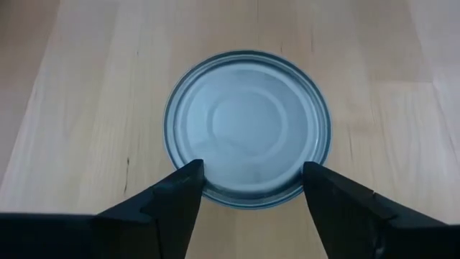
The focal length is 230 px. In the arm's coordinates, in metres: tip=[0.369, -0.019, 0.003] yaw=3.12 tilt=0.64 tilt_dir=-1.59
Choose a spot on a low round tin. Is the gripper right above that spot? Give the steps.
Low round tin: pixel (246, 126)
Where the gripper would land: (253, 172)
Offset right in the image ≈ -0.002 m
Offset up in the image ≈ 0.022 m
Image right, in the arm's axes = (cos(yaw), sin(yaw)) = (cos(3.12), sin(3.12)) = (-1.000, 0.022)
Image up, in the arm's axes = (-sin(yaw), cos(yaw)) = (-0.022, -1.000)
Move = offset right * image right + offset up * image up = -0.002 * (-1.000, 0.022) + 0.022 * (-0.022, -1.000) = (0.002, -0.022) m
Target = tip + move = (0.369, -0.019) + (0.002, -0.022) = (0.371, -0.041) m
Length of the move = sqrt(0.002^2 + (-0.022)^2) = 0.022 m
Lined up (within 0.02 m)? 0.022 >= 0.02, so no
